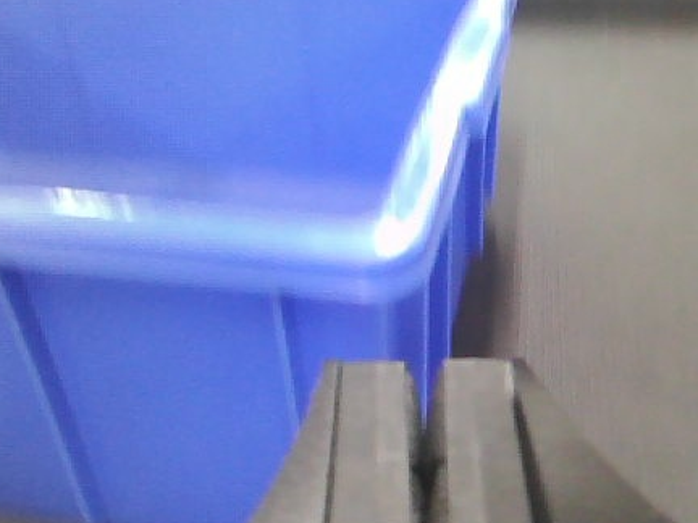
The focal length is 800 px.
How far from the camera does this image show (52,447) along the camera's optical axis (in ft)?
1.072

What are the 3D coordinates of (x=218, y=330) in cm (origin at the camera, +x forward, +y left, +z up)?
(26.7, 4.2, -2.2)

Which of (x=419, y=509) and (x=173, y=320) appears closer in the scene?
(x=419, y=509)

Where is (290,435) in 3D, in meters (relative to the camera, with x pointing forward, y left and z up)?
(0.290, 0.020, -0.061)

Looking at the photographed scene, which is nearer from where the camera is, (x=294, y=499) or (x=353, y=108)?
(x=294, y=499)

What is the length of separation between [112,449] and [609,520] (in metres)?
0.276

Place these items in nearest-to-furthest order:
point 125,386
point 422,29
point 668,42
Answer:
1. point 125,386
2. point 422,29
3. point 668,42

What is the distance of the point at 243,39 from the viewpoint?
55.1 cm

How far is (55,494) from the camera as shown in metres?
0.347

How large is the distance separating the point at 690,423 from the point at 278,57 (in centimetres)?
35.2

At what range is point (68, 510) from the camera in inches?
13.86

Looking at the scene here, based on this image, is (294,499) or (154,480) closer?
(294,499)

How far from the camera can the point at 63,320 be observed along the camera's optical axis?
283 mm

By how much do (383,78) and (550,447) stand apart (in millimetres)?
477

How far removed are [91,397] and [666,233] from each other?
0.376 metres

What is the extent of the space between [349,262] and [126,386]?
4.55 inches

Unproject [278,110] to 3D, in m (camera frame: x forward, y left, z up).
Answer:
(0.575, 0.051, 0.109)

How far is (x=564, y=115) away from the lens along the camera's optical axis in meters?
0.691

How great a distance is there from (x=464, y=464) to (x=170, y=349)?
20.6 cm

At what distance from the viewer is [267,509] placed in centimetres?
8.5

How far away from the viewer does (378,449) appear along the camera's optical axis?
0.090 metres

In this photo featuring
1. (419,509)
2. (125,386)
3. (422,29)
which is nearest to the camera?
(419,509)

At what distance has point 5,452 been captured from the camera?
1.106ft
